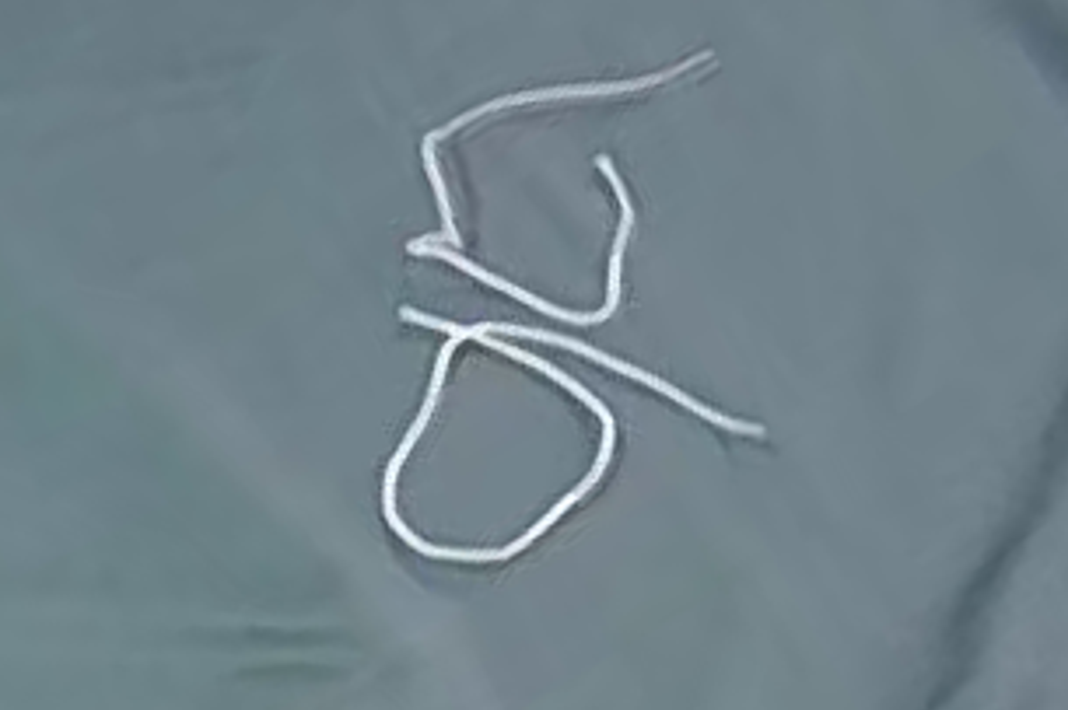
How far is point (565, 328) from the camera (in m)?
0.605
